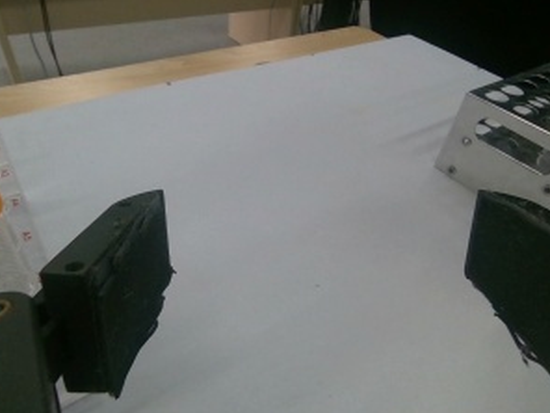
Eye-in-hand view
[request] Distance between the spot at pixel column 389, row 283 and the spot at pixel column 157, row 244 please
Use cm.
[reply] around 20.5 cm
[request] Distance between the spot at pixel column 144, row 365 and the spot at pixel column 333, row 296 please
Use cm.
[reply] around 11.4 cm
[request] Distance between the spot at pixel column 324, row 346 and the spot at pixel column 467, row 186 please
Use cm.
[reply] around 20.5 cm
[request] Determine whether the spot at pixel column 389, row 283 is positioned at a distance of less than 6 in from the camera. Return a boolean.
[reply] false
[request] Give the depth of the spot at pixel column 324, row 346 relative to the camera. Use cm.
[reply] around 22.3 cm
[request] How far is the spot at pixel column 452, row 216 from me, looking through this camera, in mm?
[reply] around 315 mm
